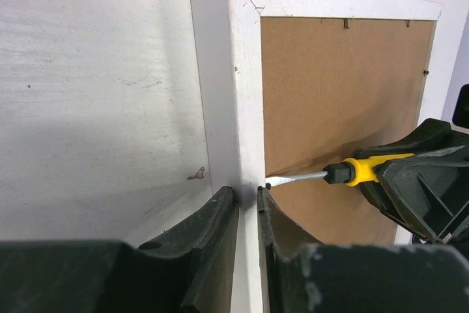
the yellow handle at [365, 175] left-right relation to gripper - Right.
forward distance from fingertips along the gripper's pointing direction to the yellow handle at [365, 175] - 3.9 cm.
